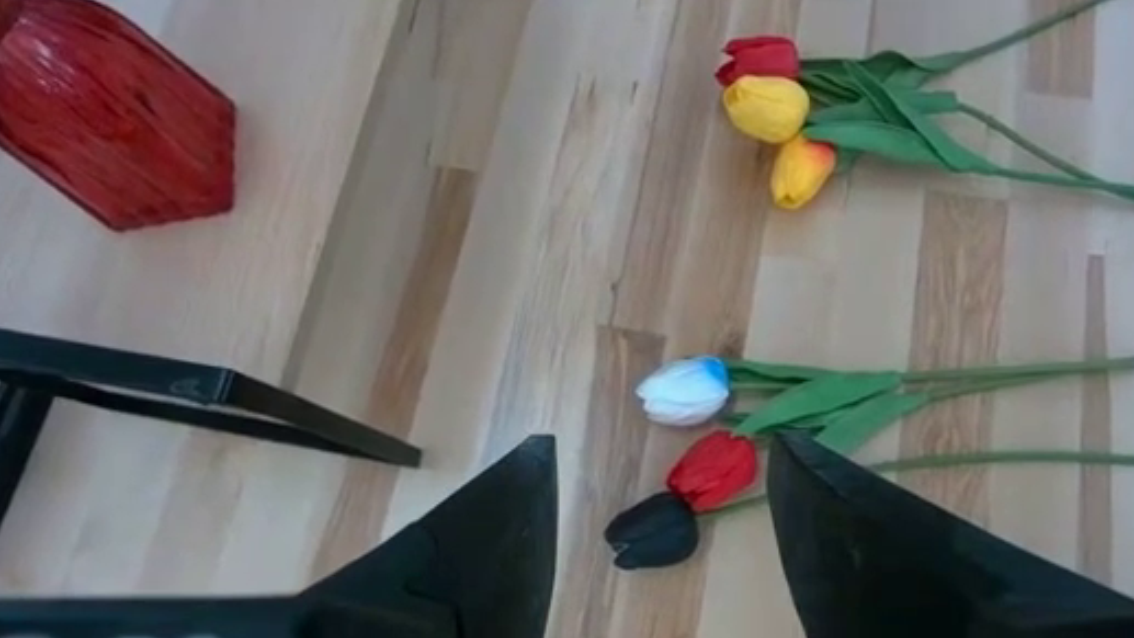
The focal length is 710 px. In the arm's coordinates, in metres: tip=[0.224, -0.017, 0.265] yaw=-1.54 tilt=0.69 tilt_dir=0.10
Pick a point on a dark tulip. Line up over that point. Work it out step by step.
Dark tulip: pixel (652, 533)
Where the gripper would land: (655, 552)
Offset right in the image ≈ -0.001 m
Offset up in the image ≈ 0.009 m
Image right, in the arm's axes = (cos(yaw), sin(yaw)) = (cos(-1.54), sin(-1.54)) = (0.031, -1.000)
Image up, in the arm's axes = (-sin(yaw), cos(yaw)) = (1.000, 0.031)
Move = offset right × image right + offset up × image up = -0.001 × (0.031, -1.000) + 0.009 × (1.000, 0.031) = (0.009, 0.001) m
New position = tip + move = (0.224, -0.017) + (0.009, 0.001) = (0.233, -0.016) m
Length of the move = √(0.009² + 0.001²) = 0.009 m
Lined up before the move (within 0.02 m)? 0.009 < 0.02, so yes
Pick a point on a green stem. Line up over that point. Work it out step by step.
Green stem: pixel (1032, 457)
Where the gripper would land: (655, 552)
Offset right in the image ≈ 0.197 m
Offset up in the image ≈ 0.048 m
Image right, in the arm's axes = (cos(yaw), sin(yaw)) = (cos(-1.54), sin(-1.54)) = (0.031, -1.000)
Image up, in the arm's axes = (-sin(yaw), cos(yaw)) = (1.000, 0.031)
Move = offset right × image right + offset up × image up = 0.197 × (0.031, -1.000) + 0.048 × (1.000, 0.031) = (0.054, -0.196) m
New position = tip + move = (0.224, -0.017) + (0.054, -0.196) = (0.278, -0.213) m
Length of the move = √(0.054² + (-0.196)²) = 0.203 m
Lined up before the move (within 0.02 m)? 0.203 ≥ 0.02, so no
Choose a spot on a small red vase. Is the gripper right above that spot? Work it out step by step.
Small red vase: pixel (77, 93)
Where the gripper would land: (655, 552)
Offset right in the image ≈ -0.186 m
Offset up in the image ≈ 0.134 m
Image right, in the arm's axes = (cos(yaw), sin(yaw)) = (cos(-1.54), sin(-1.54)) = (0.031, -1.000)
Image up, in the arm's axes = (-sin(yaw), cos(yaw)) = (1.000, 0.031)
Move = offset right × image right + offset up × image up = -0.186 × (0.031, -1.000) + 0.134 × (1.000, 0.031) = (0.128, 0.190) m
New position = tip + move = (0.224, -0.017) + (0.128, 0.190) = (0.352, 0.173) m
Length of the move = √(0.128² + 0.190²) = 0.229 m
Lined up (within 0.02 m)? 0.229 ≥ 0.02, so no
